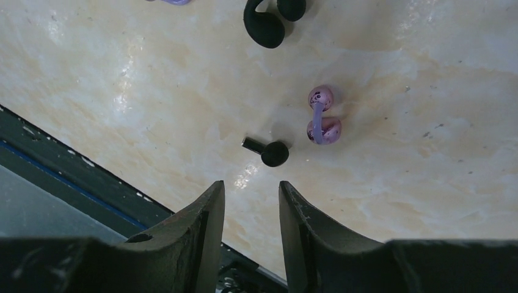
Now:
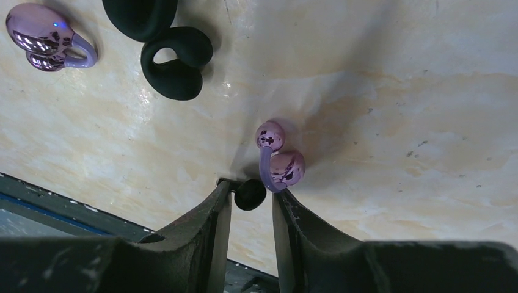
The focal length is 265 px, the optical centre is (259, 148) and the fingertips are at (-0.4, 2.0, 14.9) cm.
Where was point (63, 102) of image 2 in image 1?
[127, 37]
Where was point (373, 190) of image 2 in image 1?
[385, 167]
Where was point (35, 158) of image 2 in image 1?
[57, 93]
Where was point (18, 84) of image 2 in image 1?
[90, 10]
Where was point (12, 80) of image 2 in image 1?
[86, 5]
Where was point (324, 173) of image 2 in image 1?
[348, 145]
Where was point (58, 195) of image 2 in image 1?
[58, 141]
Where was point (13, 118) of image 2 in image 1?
[59, 45]
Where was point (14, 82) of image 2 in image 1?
[87, 7]
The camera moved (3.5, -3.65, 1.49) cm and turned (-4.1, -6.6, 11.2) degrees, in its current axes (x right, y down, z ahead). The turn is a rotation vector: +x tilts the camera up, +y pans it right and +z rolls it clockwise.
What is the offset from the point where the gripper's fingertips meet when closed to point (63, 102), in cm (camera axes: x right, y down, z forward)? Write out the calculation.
Same point in image 1: (127, 37)
Lens distortion: small
Corrected for the turn = (127, 37) rotated by (4.1, 6.6, -11.2) degrees = (140, 45)
Disparity in x = 140 - 63 = 77 px
Pixels from centre = 140 - 259 = -119 px
Depth = (focal length * move right - pixels from centre * move ahead) / disparity = (265 * 3.5 - (-119) * 1.49) / 77 = (927.5 - (-177.31)) / 77 = 1104.81 / 77 = 14.3 cm
Right of the camera = (x - centre x) * depth / focal length = (63 - 259) * 14.3 / 265 = -10.6 cm
Down from the camera = (y - centre y) * depth / focal length = (102 - 148) * 14.3 / 265 = -2.5 cm
From the fingertips = (right, down, depth) - fingertips = (-10.6, -2.5, 14.3) - (-0.4, 2.0, 14.9) = (-10.2, -4.5, -0.6) cm
Between the fingers? no
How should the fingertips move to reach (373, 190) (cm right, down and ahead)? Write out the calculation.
Same point in image 1: (385, 167)
Lens distortion: small
Corrected for the turn = (385, 167) rotated by (4.1, 6.6, -11.2) degrees = (424, 119)
Disparity in y = 119 - 190 = -71 px
Pixels from centre = 119 - 148 = -29 px
Depth = (focal length * move down - pixels from centre * move ahead) / disparity = (265 * (-3.65) - (-29) * 1.49) / (-71) = (-967.25 - (-43.21)) / (-71) = -924.04 / (-71) = 13.0 cm
Right of the camera = (x - centre x) * depth / focal length = (373 - 259) * 13.0 / 265 = 5.6 cm
Down from the camera = (y - centre y) * depth / focal length = (190 - 148) * 13.0 / 265 = 2.1 cm
From the fingertips = (right, down, depth) - fingertips = (5.6, 2.1, 13.0) - (-0.4, 2.0, 14.9) = (6.0, 0.1, -1.9) cm
Between the fingers? no
